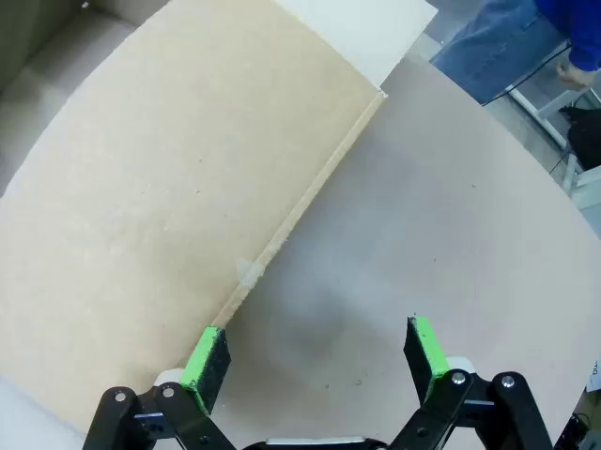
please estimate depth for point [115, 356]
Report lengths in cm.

12.8 cm.

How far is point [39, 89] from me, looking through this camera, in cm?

25.1 cm.

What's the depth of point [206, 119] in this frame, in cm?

14.2 cm.

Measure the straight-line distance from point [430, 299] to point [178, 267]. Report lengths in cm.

21.4 cm.

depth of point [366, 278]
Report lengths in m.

0.267 m.

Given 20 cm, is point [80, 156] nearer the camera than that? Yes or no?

Yes.

